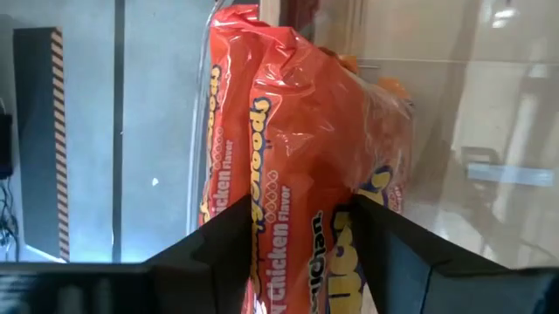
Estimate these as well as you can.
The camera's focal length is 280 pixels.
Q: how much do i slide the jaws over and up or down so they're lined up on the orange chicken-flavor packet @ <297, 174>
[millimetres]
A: 6 millimetres left / 24 millimetres up
